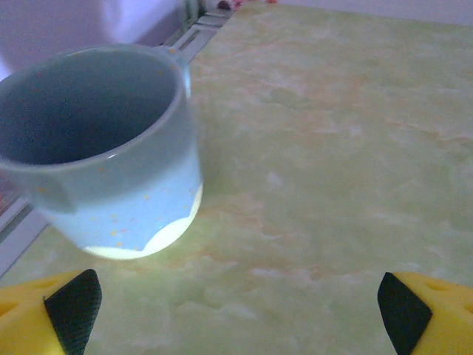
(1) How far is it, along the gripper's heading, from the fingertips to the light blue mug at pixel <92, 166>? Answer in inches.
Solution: 0.9 in
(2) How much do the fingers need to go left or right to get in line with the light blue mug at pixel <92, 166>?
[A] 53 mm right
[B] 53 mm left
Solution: B
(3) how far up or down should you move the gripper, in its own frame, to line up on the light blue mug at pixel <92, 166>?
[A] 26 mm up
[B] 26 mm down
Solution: A
